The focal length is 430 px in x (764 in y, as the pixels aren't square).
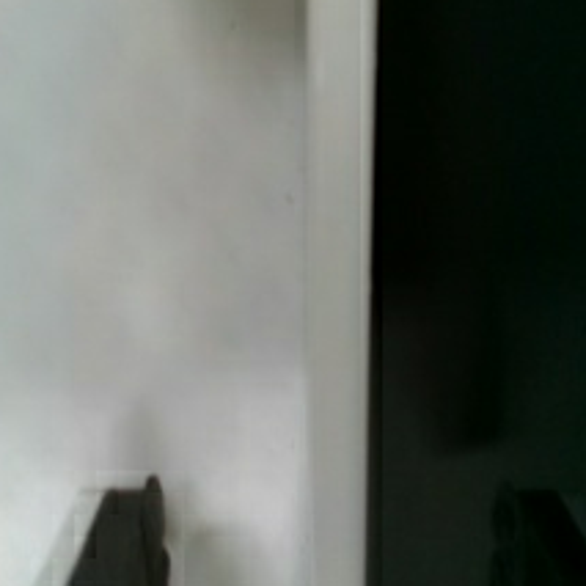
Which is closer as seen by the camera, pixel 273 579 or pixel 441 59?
pixel 441 59

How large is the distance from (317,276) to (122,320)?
1.77 inches

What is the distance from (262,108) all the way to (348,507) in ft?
0.136

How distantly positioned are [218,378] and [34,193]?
3.8 centimetres

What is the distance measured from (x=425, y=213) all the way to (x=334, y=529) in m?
0.033

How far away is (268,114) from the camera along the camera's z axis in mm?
78

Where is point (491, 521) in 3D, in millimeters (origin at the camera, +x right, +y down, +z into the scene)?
(38, 25, 83)

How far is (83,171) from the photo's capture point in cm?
7.8

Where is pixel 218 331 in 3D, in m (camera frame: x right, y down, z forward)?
(-0.015, 0.004, 0.085)

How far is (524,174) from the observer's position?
7.2cm

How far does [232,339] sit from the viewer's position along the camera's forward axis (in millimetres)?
85

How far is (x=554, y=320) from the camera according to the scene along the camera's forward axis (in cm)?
7.7

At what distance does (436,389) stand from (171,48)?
0.189ft

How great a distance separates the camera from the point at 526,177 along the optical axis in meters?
0.073

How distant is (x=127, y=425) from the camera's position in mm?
87

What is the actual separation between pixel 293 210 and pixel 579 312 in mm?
53

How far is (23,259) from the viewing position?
80 millimetres

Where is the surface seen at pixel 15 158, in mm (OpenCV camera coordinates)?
(-49, -13, 77)

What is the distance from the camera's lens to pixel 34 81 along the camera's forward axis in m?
0.075

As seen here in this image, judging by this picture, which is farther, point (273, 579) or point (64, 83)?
point (273, 579)
